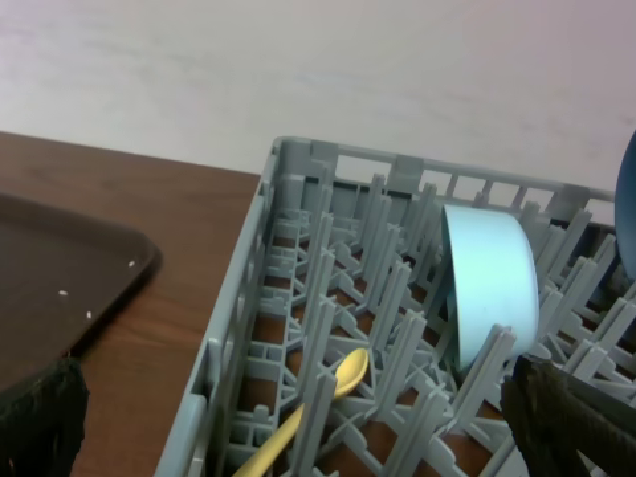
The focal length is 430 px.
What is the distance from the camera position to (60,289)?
13.38 inches

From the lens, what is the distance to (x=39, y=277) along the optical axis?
1.139 ft

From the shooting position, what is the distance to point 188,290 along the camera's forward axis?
37.4 centimetres

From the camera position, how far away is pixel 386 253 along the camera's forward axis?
353 mm

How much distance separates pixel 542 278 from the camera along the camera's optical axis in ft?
1.481

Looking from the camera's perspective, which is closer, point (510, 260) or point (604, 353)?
point (510, 260)

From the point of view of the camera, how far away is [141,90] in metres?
0.558

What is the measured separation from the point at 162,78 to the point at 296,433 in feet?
1.597

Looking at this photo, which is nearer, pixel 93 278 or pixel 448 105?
pixel 93 278

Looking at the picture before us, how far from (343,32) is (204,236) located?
303 millimetres

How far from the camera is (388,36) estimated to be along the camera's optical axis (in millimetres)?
532

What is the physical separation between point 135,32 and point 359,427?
522 mm

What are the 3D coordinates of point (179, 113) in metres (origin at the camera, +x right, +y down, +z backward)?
(-0.189, -0.171, -0.573)

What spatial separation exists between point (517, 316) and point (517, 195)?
0.896 feet

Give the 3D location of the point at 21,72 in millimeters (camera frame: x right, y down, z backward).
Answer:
(-399, -224, -547)

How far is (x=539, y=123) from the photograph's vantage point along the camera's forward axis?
0.581 m

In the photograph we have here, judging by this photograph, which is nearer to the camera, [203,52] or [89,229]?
[89,229]
